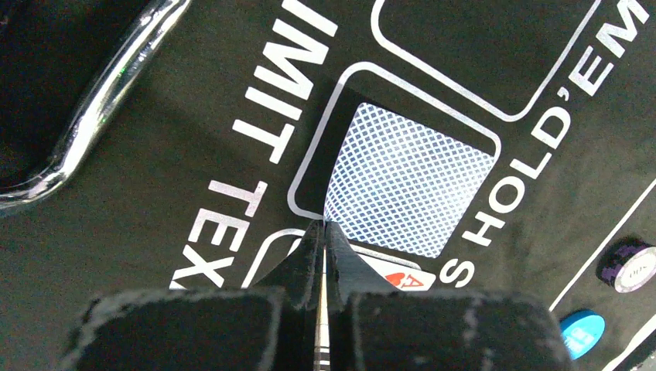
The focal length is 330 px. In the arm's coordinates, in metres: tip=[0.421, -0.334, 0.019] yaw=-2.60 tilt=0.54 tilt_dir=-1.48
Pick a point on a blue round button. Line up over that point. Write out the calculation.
Blue round button: pixel (589, 322)
Going straight down, the gripper lands at: (322, 219)
Offset right in the picture ≈ 0.208 m
Offset up in the picture ≈ -0.120 m
Picture right, in the arm's axes = (cos(yaw), sin(yaw)) = (cos(-2.60), sin(-2.60)) = (-0.857, -0.516)
Picture up, in the arm's axes = (-sin(yaw), cos(yaw)) = (0.516, -0.857)
Move = offset right · picture right + offset up · picture up = 0.208 · (-0.857, -0.516) + (-0.120) · (0.516, -0.857) = (-0.240, -0.004) m
Goal = tip + move = (0.421, -0.334) + (-0.240, -0.004) = (0.181, -0.338) m
Length of the move = √((-0.240)² + (-0.004)²) = 0.240 m
Lined up to begin with (within 0.02 m)? 0.240 ≥ 0.02, so no
